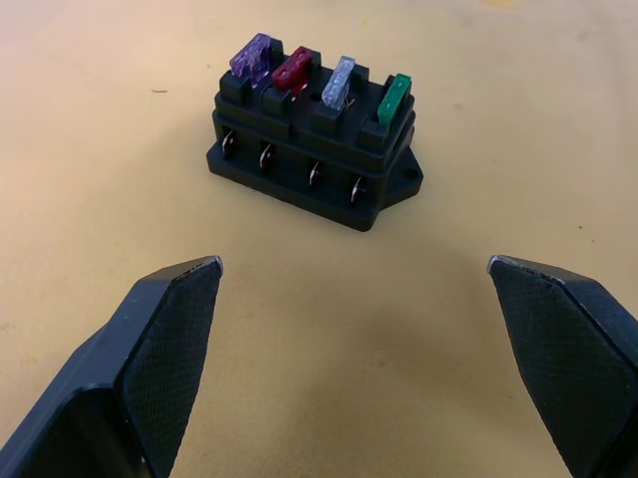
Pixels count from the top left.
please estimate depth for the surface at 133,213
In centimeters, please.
roughly 13.6 centimeters

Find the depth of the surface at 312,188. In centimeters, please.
roughly 13.5 centimeters

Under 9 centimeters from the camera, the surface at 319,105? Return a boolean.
false

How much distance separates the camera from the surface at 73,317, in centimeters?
roughly 11.4 centimeters

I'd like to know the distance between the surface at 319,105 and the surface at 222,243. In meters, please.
roughly 0.055 meters

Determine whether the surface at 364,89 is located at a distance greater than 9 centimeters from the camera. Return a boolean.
true

